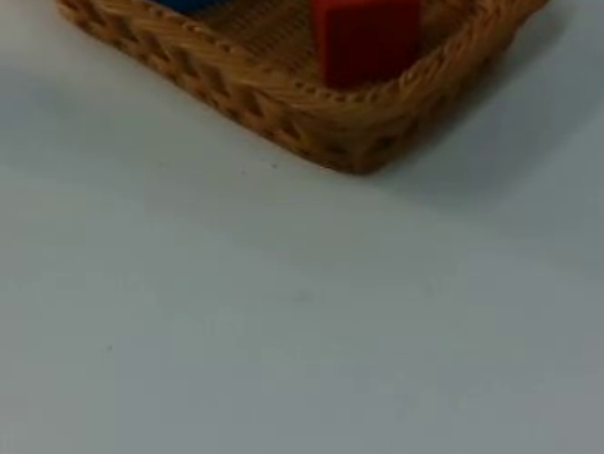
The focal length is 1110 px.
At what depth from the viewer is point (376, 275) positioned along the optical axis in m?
0.521

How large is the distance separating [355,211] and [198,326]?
0.104 m

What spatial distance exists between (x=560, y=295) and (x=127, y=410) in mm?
201

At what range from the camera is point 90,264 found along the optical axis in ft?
1.734

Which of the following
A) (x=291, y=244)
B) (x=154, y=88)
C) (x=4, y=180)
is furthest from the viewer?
(x=154, y=88)

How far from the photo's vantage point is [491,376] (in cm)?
47.9

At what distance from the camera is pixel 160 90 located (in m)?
0.621

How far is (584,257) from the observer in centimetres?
52.7

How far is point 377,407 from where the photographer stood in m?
0.468

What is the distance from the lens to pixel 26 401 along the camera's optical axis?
47.1cm

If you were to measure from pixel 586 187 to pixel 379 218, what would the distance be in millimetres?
102

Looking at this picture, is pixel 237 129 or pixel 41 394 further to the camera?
pixel 237 129

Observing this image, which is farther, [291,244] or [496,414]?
[291,244]

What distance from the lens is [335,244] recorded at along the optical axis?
0.535 metres

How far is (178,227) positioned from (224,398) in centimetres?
10.7

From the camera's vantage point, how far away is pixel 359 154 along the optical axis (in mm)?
553

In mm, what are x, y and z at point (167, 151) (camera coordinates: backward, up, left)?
(-585, 40, 70)

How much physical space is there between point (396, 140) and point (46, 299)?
0.187m

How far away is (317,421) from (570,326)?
4.81 inches

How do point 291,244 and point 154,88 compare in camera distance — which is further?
point 154,88

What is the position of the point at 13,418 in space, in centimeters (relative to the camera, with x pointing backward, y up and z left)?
(-46.5, -8.1, 12.3)

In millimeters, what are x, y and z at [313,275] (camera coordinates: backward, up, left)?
(-521, -23, -6)

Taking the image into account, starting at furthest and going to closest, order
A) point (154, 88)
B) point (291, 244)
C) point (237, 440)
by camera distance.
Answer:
point (154, 88)
point (291, 244)
point (237, 440)
